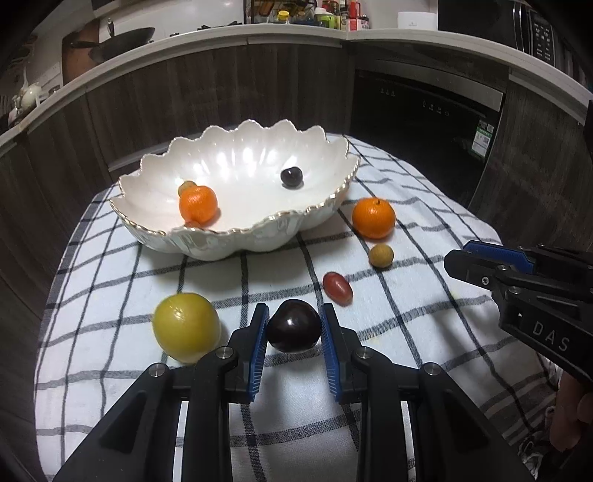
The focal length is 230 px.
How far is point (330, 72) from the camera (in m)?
0.660
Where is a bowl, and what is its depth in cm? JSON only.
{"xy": [241, 163], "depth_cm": 33.1}
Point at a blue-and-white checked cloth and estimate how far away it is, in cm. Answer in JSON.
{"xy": [417, 315], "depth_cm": 16.3}
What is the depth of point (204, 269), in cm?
20.3
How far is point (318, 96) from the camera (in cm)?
72.9
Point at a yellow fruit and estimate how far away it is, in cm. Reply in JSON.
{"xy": [186, 323], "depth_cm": 11.9}
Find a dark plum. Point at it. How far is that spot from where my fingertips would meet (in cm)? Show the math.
Where the fingertips would meet: at (293, 312), depth ≈ 13.1 cm
Dark plum: at (293, 330), depth ≈ 10.0 cm
Ahead = object depth − fingertip depth = 10.0 − 13.1 = -3.1 cm
Right of the fingertips ≈ 0.0 cm
Down from the fingertips ≈ 0.1 cm
Total distance = √(ahead² + right² + down²) = √((-3.1)² + 0.0² + 0.1²) = 3.1 cm
